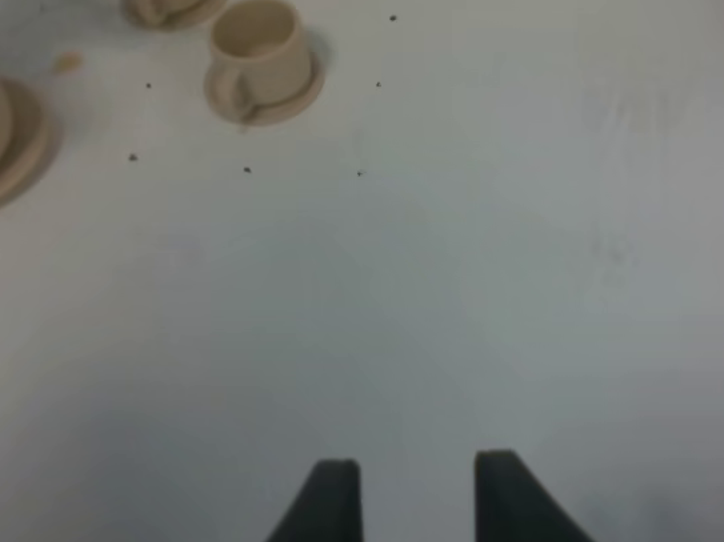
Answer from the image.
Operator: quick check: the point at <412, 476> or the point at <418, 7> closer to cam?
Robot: the point at <412, 476>
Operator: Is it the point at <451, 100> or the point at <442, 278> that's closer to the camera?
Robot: the point at <442, 278>
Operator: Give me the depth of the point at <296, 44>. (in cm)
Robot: about 45.6 centimeters
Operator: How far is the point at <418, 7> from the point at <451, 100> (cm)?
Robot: about 8.4 centimeters
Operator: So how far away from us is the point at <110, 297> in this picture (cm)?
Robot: about 41.9 centimeters
